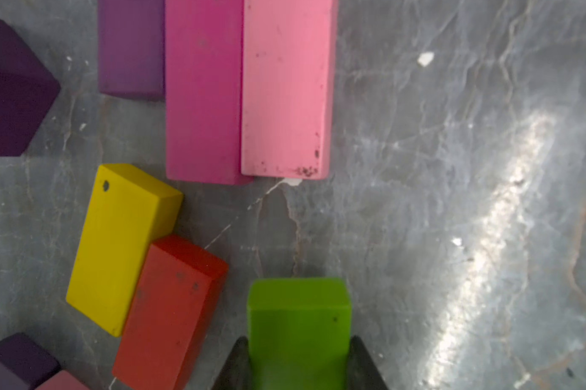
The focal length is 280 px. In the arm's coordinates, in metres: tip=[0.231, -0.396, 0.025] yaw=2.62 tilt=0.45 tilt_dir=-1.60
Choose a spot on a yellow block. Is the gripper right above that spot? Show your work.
Yellow block: pixel (135, 205)
Spot straight below the gripper: (297, 350)
Gap right in the picture ≈ -0.063 m
Gap up in the picture ≈ 0.044 m
Picture right, in the arm's axes = (cos(yaw), sin(yaw)) = (cos(2.62), sin(2.62)) = (-0.867, 0.498)
Picture up, in the arm's axes = (-sin(yaw), cos(yaw)) = (-0.498, -0.867)
Move = gap right · picture right + gap up · picture up = -0.063 · (-0.867, 0.498) + 0.044 · (-0.498, -0.867) = (0.033, -0.070) m
Target = tip + move = (0.231, -0.396) + (0.033, -0.070) = (0.264, -0.466) m
Distance to move = √(0.033² + (-0.070)²) = 0.077 m
Lined up (within 0.02 m)? 0.077 ≥ 0.02, so no
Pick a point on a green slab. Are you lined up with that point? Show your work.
Green slab: pixel (298, 310)
Spot straight below the gripper: (297, 350)
Gap right in the picture ≈ 0.004 m
Gap up in the picture ≈ 0.019 m
Picture right, in the arm's axes = (cos(yaw), sin(yaw)) = (cos(2.62), sin(2.62)) = (-0.867, 0.498)
Picture up, in the arm's axes = (-sin(yaw), cos(yaw)) = (-0.498, -0.867)
Move = gap right · picture right + gap up · picture up = 0.004 · (-0.867, 0.498) + 0.019 · (-0.498, -0.867) = (-0.013, -0.014) m
Target = tip + move = (0.231, -0.396) + (-0.013, -0.014) = (0.218, -0.410) m
Distance to move = √((-0.013)² + (-0.014)²) = 0.019 m
Lined up (within 0.02 m)? 0.019 < 0.02, so yes
